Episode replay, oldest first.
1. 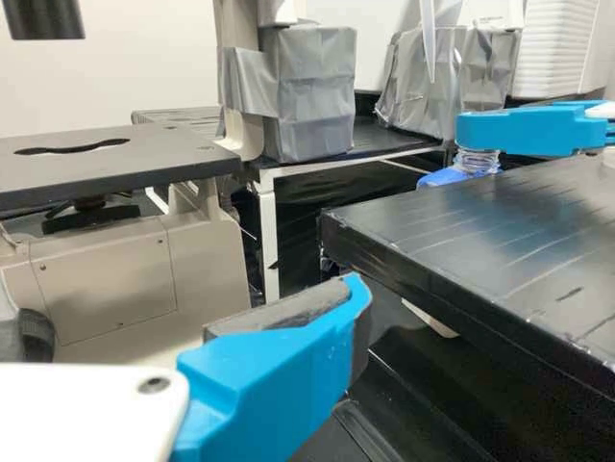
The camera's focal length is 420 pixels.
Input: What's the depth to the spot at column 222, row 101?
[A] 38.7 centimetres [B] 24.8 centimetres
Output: [A]
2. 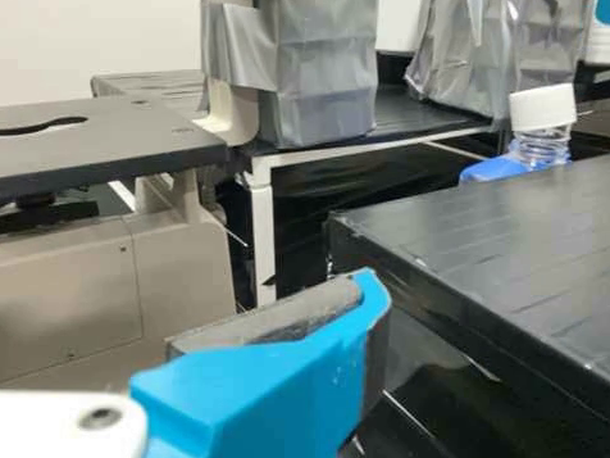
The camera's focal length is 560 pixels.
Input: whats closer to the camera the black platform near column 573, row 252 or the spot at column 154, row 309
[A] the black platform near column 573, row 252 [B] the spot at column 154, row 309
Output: [A]
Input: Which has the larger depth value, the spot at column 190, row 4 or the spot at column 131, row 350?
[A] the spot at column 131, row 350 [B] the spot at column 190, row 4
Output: [B]
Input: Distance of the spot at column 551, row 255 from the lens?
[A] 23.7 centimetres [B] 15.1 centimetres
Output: [A]
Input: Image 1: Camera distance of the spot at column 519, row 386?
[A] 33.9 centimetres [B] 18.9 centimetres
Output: [A]
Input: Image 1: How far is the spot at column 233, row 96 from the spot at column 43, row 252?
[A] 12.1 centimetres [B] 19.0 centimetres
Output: [B]
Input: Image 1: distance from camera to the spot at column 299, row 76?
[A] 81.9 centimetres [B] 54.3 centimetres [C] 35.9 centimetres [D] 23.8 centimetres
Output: [C]
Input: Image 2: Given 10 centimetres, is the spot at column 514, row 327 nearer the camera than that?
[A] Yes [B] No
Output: [B]
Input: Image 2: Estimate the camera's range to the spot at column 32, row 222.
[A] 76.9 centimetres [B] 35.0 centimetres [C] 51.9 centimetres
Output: [B]
